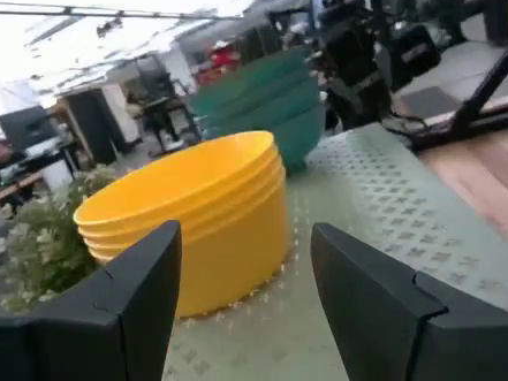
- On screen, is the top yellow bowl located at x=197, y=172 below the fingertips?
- no
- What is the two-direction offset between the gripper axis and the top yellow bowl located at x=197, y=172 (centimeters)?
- left 2.7 centimeters / down 3.2 centimeters
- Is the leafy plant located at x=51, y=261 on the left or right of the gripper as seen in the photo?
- left
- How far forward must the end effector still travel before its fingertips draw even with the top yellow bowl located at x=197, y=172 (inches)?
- ~6.2 inches
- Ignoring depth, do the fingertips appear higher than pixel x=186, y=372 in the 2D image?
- yes
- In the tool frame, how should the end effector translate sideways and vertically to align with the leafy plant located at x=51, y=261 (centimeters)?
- left 15.7 centimeters / down 12.4 centimeters
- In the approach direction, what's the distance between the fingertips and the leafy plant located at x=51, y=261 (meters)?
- ~0.181 meters
